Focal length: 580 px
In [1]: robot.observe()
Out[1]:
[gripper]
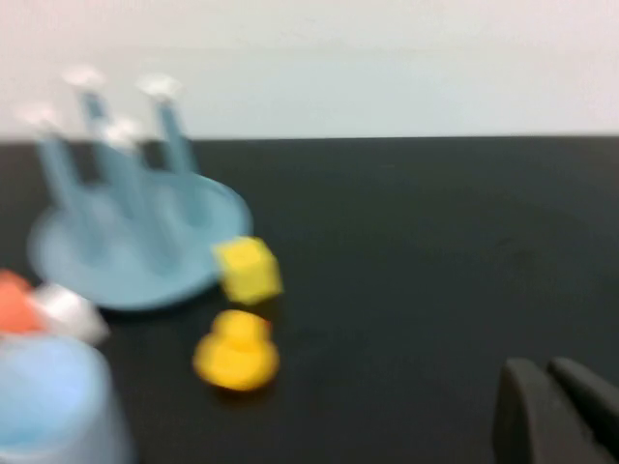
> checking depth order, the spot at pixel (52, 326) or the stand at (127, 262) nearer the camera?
The spot at pixel (52, 326).
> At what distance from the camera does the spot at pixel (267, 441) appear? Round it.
32 cm.
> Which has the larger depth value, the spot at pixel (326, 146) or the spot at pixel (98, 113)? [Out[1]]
The spot at pixel (326, 146).
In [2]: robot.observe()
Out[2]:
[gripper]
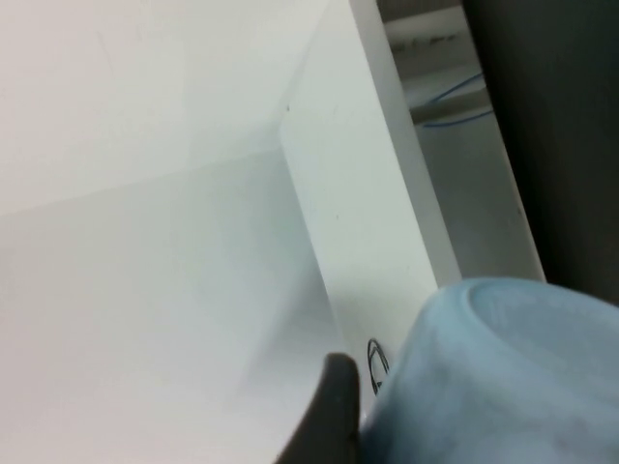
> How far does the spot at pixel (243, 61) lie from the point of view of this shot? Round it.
80 cm.
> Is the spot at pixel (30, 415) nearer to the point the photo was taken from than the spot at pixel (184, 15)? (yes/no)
No.
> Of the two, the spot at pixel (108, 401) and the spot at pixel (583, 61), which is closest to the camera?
The spot at pixel (583, 61).
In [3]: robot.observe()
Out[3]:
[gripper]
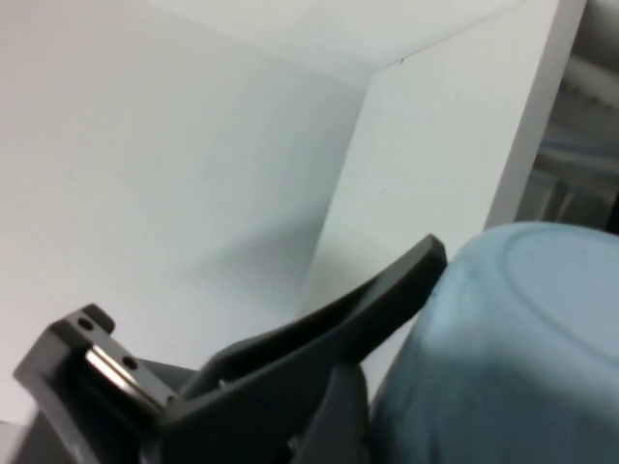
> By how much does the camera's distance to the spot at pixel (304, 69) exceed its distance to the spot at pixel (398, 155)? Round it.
19 cm.
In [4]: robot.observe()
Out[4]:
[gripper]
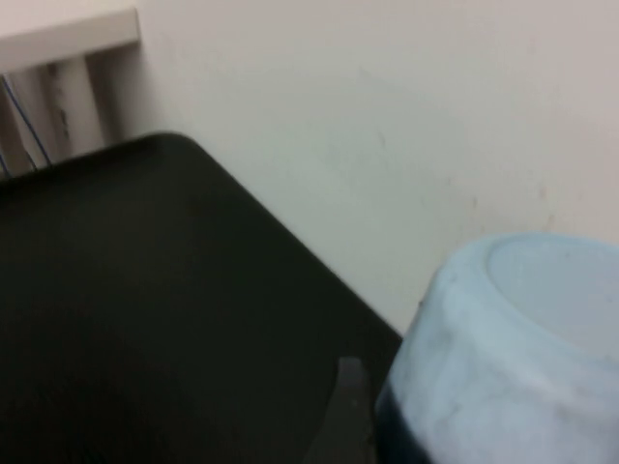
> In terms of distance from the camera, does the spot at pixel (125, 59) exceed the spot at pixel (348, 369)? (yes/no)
Yes.
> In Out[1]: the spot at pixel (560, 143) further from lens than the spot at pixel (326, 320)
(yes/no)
Yes.
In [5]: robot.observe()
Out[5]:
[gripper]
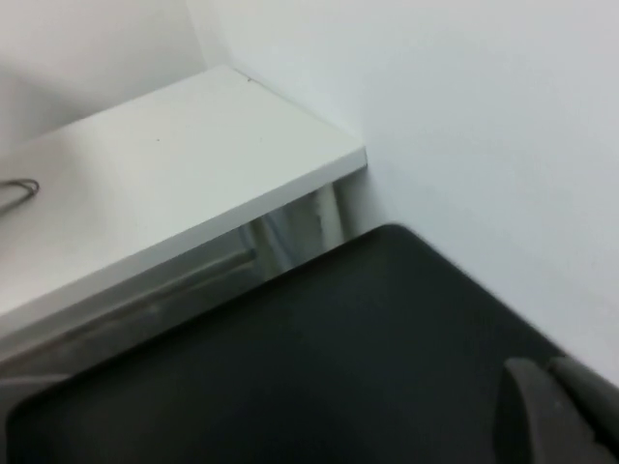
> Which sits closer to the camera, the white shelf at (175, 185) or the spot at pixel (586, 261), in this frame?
The spot at pixel (586, 261).
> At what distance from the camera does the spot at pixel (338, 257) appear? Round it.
79 cm.
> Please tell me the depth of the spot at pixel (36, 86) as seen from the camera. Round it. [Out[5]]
119 cm.
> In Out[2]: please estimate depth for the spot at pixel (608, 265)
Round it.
48 cm.
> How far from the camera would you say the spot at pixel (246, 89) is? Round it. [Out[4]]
42 cm.
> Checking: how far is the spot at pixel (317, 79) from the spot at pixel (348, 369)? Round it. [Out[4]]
27 cm.
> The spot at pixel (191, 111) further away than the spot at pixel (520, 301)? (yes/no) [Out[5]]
Yes.
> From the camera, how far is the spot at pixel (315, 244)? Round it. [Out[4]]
42 cm.
